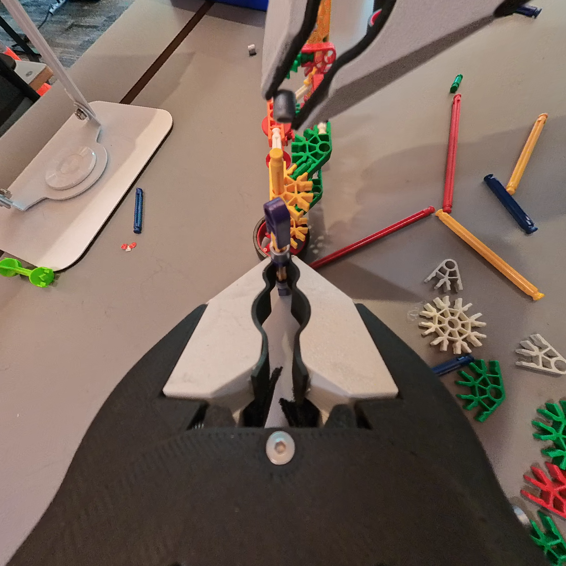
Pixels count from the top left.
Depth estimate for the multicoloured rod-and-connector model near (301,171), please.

13.3 centimetres

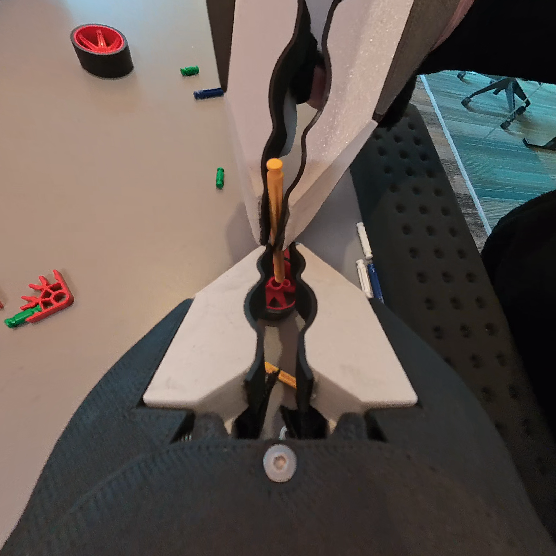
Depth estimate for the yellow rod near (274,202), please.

11.5 centimetres

